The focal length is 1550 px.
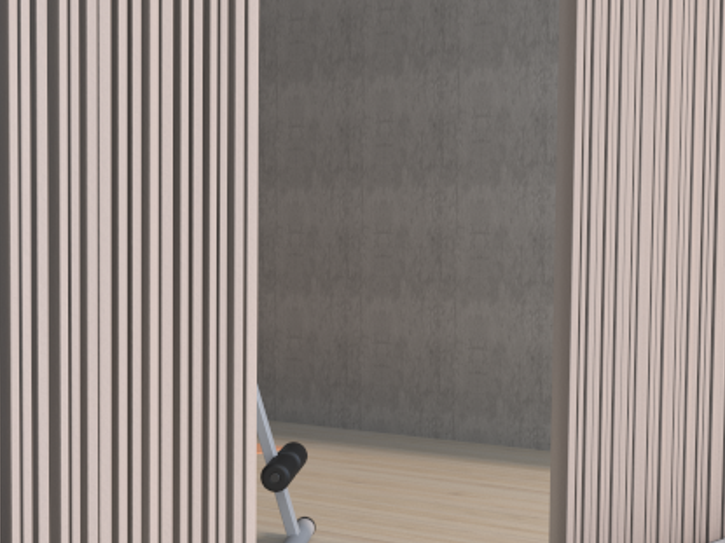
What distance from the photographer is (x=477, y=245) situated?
683cm

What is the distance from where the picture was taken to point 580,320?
299 centimetres

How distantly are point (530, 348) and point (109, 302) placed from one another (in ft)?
15.9

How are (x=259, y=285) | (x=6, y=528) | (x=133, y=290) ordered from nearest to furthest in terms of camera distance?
(x=6, y=528) < (x=133, y=290) < (x=259, y=285)

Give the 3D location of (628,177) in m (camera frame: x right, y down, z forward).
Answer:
(0.51, -0.18, 3.13)

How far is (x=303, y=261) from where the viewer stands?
737 centimetres

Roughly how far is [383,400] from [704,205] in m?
3.82

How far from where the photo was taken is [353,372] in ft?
23.7

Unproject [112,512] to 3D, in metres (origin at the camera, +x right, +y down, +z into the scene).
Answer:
(-0.32, 0.32, 1.99)

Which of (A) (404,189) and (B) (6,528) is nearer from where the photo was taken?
(B) (6,528)

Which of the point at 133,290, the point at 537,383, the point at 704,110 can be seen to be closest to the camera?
the point at 133,290

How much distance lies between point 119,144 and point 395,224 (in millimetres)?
5127

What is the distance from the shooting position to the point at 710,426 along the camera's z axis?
3.49m

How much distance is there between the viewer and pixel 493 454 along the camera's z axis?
256 inches

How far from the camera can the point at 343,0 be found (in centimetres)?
721

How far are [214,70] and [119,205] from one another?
10.2 inches

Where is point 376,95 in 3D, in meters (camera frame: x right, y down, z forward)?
(0.06, -0.80, 7.12)

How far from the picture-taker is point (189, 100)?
209 centimetres

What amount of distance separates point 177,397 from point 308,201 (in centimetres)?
530

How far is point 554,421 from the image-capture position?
301 cm

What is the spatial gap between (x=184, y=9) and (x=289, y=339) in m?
5.42

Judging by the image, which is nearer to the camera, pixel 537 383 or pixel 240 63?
pixel 240 63
